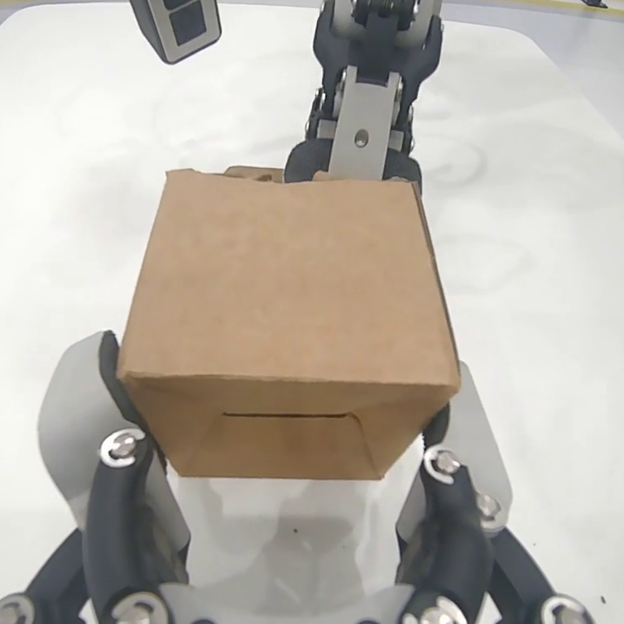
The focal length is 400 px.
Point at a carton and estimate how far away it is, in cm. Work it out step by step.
Position in the image: (290, 308)
Edge pixels: (126, 321), (451, 326)
Apparent size = √((451 - 126)² + (326 - 321)²) = 325 px
Physical size ≈ 8.0 cm
Depth = focal length · physical size / apparent size = 400 · 8.0 / 325 = 9.8 cm
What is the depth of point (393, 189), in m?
0.130
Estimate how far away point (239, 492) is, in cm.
15.5
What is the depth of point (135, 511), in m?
0.073
